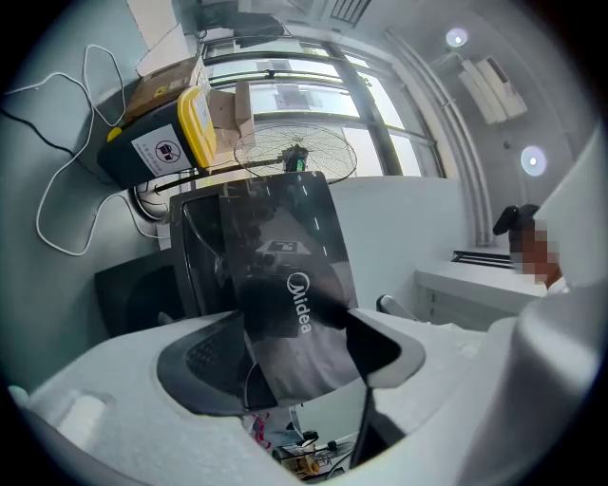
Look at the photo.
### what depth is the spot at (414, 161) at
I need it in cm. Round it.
I'd say 207 centimeters.

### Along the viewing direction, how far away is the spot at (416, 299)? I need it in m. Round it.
Roughly 1.56 meters from the viewpoint.

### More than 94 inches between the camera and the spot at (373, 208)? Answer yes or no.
No.

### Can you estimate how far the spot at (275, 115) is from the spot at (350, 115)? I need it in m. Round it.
About 1.12 meters, straight-line.

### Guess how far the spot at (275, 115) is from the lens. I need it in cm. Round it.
The camera is 141 centimeters from the spot at (275, 115).

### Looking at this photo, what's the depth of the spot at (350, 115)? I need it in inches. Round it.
Close to 66 inches.

